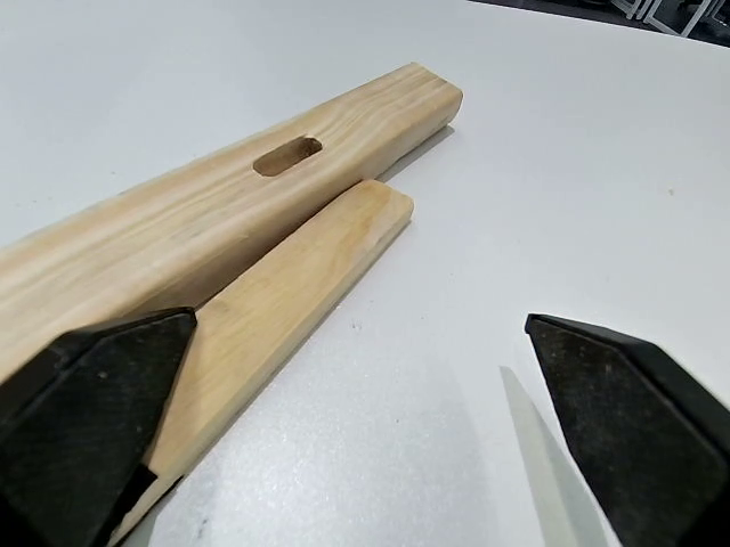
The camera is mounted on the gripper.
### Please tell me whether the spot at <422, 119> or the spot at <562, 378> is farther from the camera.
The spot at <422, 119>

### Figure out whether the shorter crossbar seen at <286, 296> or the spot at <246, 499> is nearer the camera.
The spot at <246, 499>

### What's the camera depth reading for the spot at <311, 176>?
129mm

